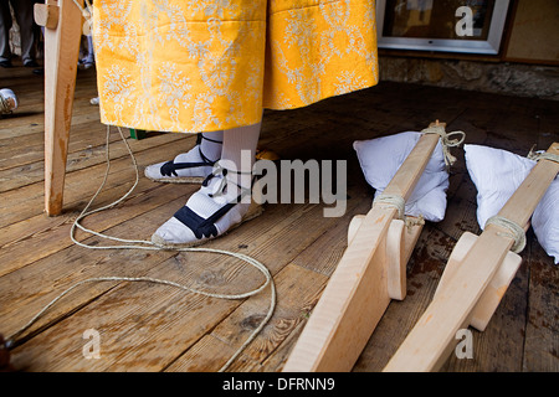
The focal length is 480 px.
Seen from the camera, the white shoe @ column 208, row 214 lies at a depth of 1.028 m.
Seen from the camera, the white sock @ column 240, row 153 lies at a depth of 1.051 m.
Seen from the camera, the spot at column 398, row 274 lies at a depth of 0.814 m.
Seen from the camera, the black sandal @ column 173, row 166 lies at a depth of 1.283 m.
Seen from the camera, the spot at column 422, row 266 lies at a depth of 0.952 m.
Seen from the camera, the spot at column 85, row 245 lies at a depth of 0.989 m.
